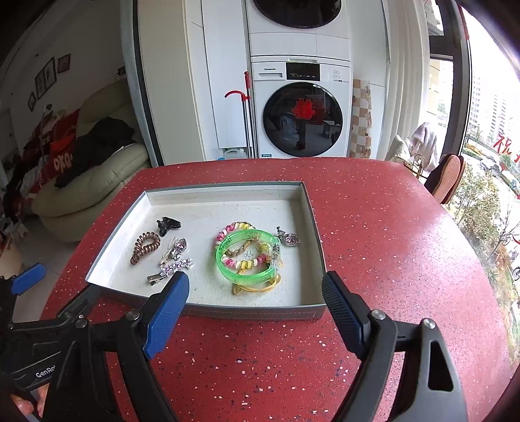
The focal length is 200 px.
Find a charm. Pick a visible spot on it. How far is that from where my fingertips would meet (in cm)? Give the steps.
Where the fingertips would meet: pixel (256, 277), depth ~ 12.9 cm
Charm: pixel (289, 239), depth ~ 25.4 cm
Forward = object depth - fingertip depth = 25.4 - 12.9 = 12.5 cm
Right of the fingertips ~ 4.4 cm
Down from the fingertips ~ -1.4 cm
Total distance = sqrt(forward**2 + right**2 + down**2) = sqrt(12.5**2 + 4.4**2 + (-1.4)**2) = 13.3 cm
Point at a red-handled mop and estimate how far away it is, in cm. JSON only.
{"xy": [242, 95], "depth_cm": 84.1}
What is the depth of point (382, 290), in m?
0.192
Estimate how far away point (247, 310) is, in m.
0.164
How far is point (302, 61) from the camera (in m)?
0.828
